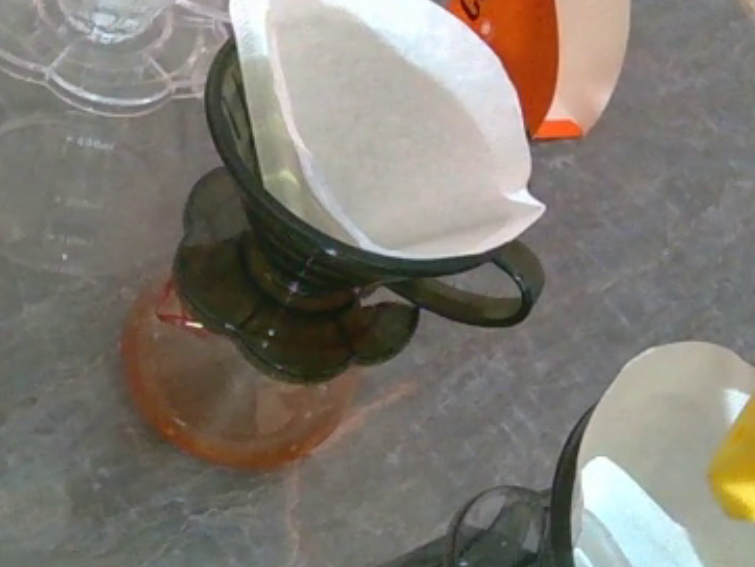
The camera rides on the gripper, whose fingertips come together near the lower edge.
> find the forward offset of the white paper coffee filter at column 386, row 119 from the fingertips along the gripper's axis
185 millimetres
